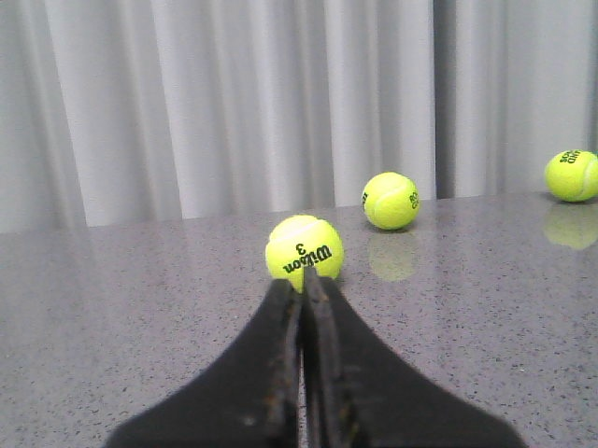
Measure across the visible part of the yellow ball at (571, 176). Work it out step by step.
Physical size ≈ 6.2 cm
Edges: (571, 150), (571, 201)
Size in the image = 201 − 150 = 51 px
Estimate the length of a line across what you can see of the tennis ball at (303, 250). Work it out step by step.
Physical size ≈ 6.6 cm
Edges: (267, 266), (338, 236)
Size in the image = √((338 − 267)² + (266 − 236)²) = 77 px
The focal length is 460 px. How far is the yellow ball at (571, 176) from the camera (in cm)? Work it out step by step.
Depth = focal length × physical size / size in the image = 460 × 6.2 / 51 = 55.9 cm
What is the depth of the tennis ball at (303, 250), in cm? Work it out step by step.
Depth = focal length × physical size / size in the image = 460 × 6.6 / 77 = 39.4 cm
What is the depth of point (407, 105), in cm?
63.4
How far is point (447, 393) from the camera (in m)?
0.068
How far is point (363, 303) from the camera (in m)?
0.372
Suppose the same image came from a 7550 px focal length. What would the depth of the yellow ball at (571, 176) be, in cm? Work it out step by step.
Depth = focal length × physical size / size in the image = 7550 × 6.2 / 51 = 917.8 cm
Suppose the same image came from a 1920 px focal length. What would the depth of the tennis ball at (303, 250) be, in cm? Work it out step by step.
Depth = focal length × physical size / size in the image = 1920 × 6.6 / 77 = 164.6 cm
